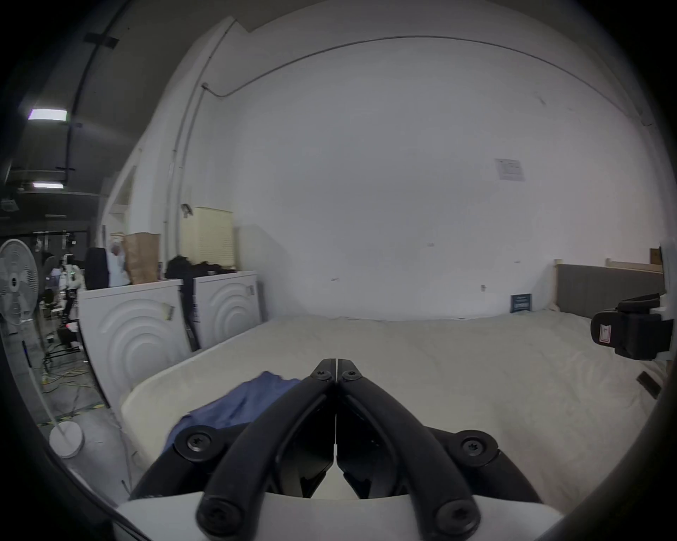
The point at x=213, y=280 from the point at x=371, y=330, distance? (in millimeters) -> 942 mm
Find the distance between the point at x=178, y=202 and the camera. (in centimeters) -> 149.4 cm
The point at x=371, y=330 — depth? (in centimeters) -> 101.5 cm
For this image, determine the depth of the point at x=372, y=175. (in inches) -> 48.6 in
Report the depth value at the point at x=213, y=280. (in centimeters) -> 103.0 cm
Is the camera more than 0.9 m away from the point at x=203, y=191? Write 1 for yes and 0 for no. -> 1
